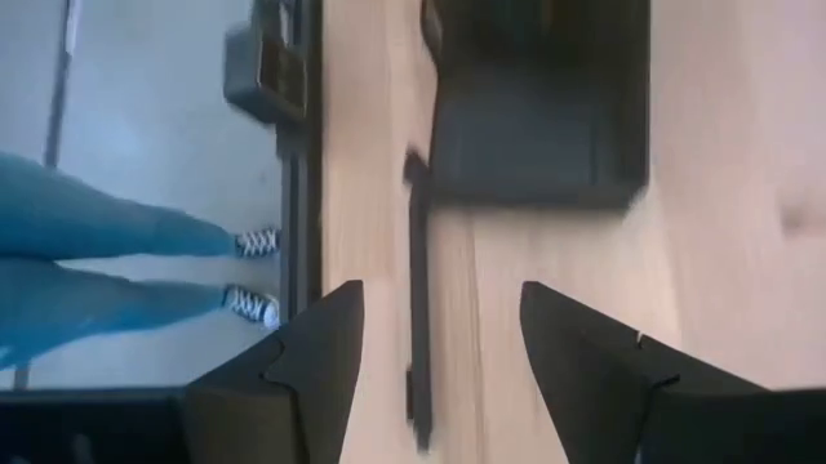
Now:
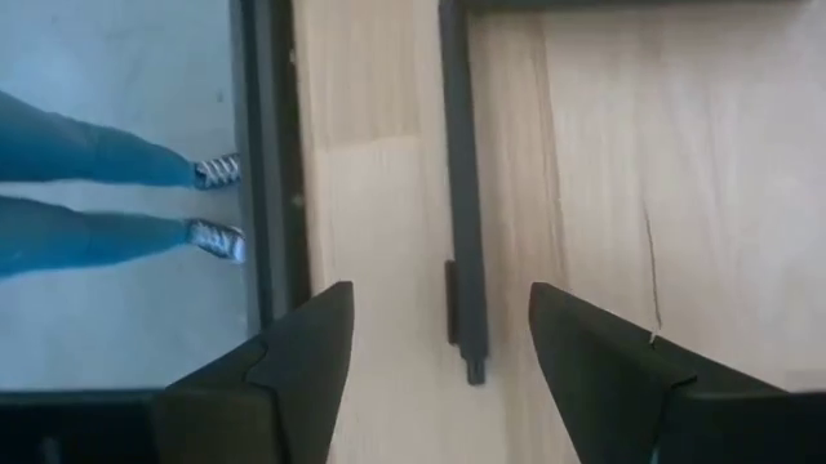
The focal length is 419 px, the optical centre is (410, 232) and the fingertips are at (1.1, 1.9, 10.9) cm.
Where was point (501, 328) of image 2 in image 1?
[441, 416]
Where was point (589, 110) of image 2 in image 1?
[499, 276]
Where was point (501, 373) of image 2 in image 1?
[440, 446]
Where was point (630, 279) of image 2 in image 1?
[523, 389]
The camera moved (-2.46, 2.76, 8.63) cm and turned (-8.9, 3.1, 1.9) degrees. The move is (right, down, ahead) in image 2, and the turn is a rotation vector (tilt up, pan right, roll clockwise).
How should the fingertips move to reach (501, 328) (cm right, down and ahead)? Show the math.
Same point in image 1: (441, 416)
Lens distortion: small
Corrected for the turn = (441, 416) rotated by (8.9, -3.1, -1.9) degrees = (422, 342)
Parallax in x = 422 - 501 = -79 px
Pixels from centre = 422 - 410 = 12 px
Depth = (focal length * move right - pixels from centre * move ahead) / parallax = (419 * (-2.46) - 12 * 8.63) / (-79) = (-1030.74 - 103.56) / (-79) = -1134.3 / (-79) = 14.4 cm
Right of the camera = (x - centre x) * depth / focal length = (501 - 410) * 14.4 / 419 = 3.1 cm
Down from the camera = (y - centre y) * depth / focal length = (328 - 232) * 14.4 / 419 = 3.3 cm
Offset = (right, down, depth) - fingertips = (3.1, 3.3, 14.4) - (1.1, 1.9, 10.9) = (2.0, 1.4, 3.5) cm
Would the fingertips close on that exact spot? no
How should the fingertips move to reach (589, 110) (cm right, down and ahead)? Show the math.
Same point in image 1: (499, 276)
Lens distortion: small
Corrected for the turn = (499, 276) rotated by (8.9, -3.1, -1.9) degrees = (476, 208)
Parallax in x = 476 - 589 = -113 px
Pixels from centre = 476 - 410 = 66 px
Depth = (focal length * move right - pixels from centre * move ahead) / parallax = (419 * (-2.46) - 66 * 8.63) / (-113) = (-1030.74 - 569.58) / (-113) = -1600.32 / (-113) = 14.2 cm
Right of the camera = (x - centre x) * depth / focal length = (589 - 410) * 14.2 / 419 = 6.1 cm
Down from the camera = (y - centre y) * depth / focal length = (110 - 232) * 14.2 / 419 = -4.1 cm
Offset = (right, down, depth) - fingertips = (6.1, -4.1, 14.2) - (1.1, 1.9, 10.9) = (5.0, -6.0, 3.3) cm
Would the fingertips close on that exact spot? no
